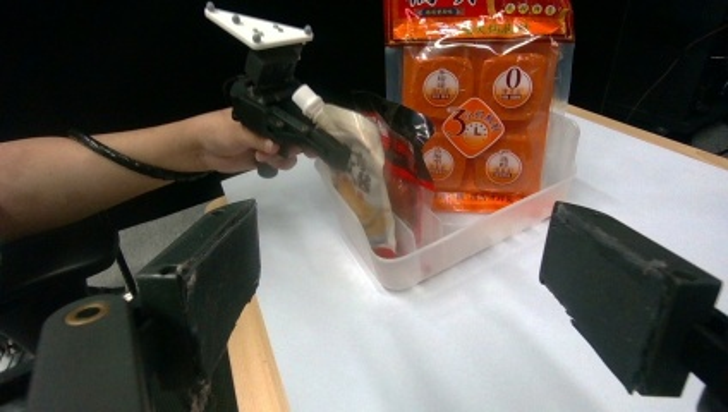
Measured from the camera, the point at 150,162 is 0.41 meters away.
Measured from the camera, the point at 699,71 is 1.23 meters away.
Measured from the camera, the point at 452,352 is 0.29 meters away.
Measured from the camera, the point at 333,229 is 0.43 meters away.
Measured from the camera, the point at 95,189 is 0.41 meters away.
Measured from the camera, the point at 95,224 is 0.46 meters away.
